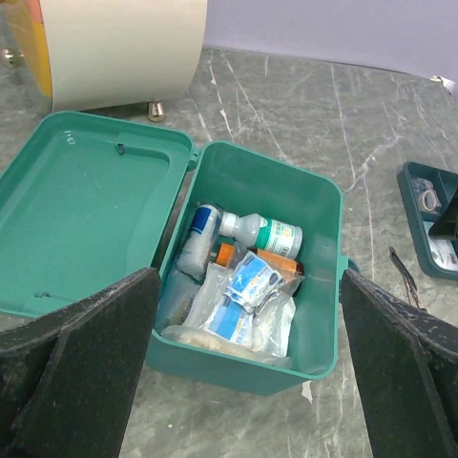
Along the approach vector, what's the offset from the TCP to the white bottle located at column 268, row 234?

202 mm

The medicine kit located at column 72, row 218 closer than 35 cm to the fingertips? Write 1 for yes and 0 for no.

1

